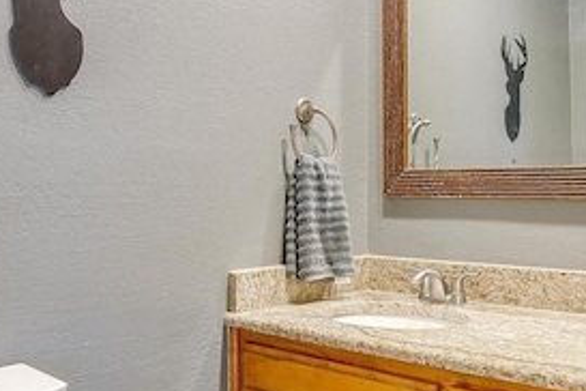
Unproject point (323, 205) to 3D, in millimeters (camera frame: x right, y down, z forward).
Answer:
(92, 28, 1944)

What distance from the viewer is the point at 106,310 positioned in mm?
1591

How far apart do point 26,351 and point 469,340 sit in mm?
924

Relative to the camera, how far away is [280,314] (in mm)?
1779

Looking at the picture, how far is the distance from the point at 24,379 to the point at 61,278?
25 centimetres

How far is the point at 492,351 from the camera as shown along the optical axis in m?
1.30

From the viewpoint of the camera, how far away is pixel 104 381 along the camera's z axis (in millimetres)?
1591

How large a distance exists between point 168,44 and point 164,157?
0.91 feet

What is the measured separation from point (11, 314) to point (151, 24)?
2.37 feet

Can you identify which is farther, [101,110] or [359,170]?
[359,170]

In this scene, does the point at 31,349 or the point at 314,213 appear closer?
the point at 31,349

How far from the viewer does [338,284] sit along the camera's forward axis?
2.09 m

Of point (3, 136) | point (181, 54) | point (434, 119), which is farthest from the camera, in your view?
point (434, 119)

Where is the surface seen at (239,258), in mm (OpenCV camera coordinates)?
(-138, 171, 1849)

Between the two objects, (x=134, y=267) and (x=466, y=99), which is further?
(x=466, y=99)

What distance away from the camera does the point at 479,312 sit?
177cm

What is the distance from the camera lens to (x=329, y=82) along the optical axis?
209 cm

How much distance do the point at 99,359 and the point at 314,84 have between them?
98 centimetres

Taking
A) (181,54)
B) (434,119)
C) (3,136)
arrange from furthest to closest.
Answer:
1. (434,119)
2. (181,54)
3. (3,136)

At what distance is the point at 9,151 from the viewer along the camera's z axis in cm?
145

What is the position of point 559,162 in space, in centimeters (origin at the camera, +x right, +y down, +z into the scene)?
(71, -9, 174)

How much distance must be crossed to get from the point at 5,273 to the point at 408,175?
114 centimetres

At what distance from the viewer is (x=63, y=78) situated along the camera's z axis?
4.97 ft
